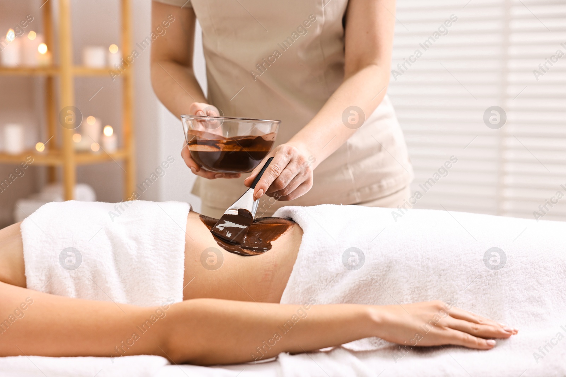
(1) Does the spot at 159,72 appear deeper in the image than the spot at 9,249? (Y/N)
Solution: Y.
(2) Distance of the white towel at 107,250 relative to the glass bowl at 228,141? Roughly is fine. Answer in a sentence.
Solution: The real-world distance between the glass bowl at 228,141 and the white towel at 107,250 is approximately 25 centimetres.
(3) For this image, determine the depth of the glass bowl at 228,141. Roughly is fine. Answer in a sentence.
Solution: The glass bowl at 228,141 is at a depth of 111 centimetres.
(4) Estimate the camera's range to the white towel at 107,250. Roughly is fine. Answer in a sentence.
Solution: The white towel at 107,250 lies at roughly 107 centimetres from the camera.
(5) In the actual world, the spot at 39,230 is how far from the spot at 9,249? Roughly is fine. Answer in a sentence.
Solution: The Euclidean distance from the spot at 39,230 to the spot at 9,249 measures 5 centimetres.
(6) Is the separation between the spot at 106,230 and the camera under 58 centimetres? (Y/N)
Solution: N.
(7) From this vantage point, how far off is the spot at 39,230? Roughly is fine. Answer in a sentence.
Solution: The distance between the camera and the spot at 39,230 comes out to 107 centimetres.
(8) Can you measure the spot at 159,72 to the spot at 106,230? Roughly is fine. Answer in a sentence.
Solution: The Euclidean distance from the spot at 159,72 to the spot at 106,230 measures 44 centimetres.
